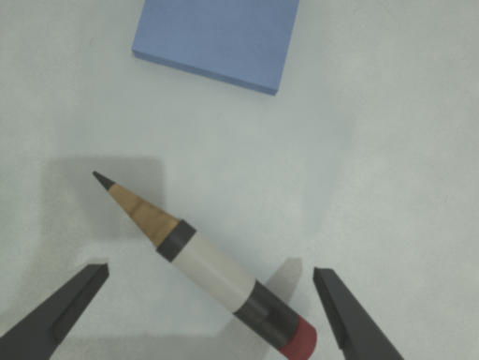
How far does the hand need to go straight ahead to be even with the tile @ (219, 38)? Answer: 4.1 centimetres
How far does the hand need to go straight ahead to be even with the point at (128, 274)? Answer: 0.7 centimetres
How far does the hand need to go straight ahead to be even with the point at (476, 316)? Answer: 1.3 centimetres
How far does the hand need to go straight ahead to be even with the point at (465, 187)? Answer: 3.5 centimetres
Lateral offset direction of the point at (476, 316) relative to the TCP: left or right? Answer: Right
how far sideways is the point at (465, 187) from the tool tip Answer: Right: 11.8 centimetres
